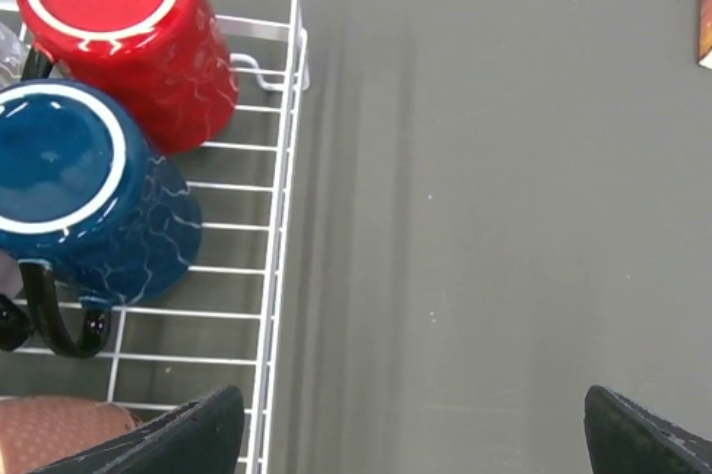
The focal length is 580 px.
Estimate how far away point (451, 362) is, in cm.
37.3
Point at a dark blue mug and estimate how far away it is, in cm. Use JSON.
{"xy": [65, 185], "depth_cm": 24.3}
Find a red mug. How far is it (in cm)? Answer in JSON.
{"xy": [132, 31], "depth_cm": 26.1}
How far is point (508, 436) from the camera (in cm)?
36.6
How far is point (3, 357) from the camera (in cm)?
34.3
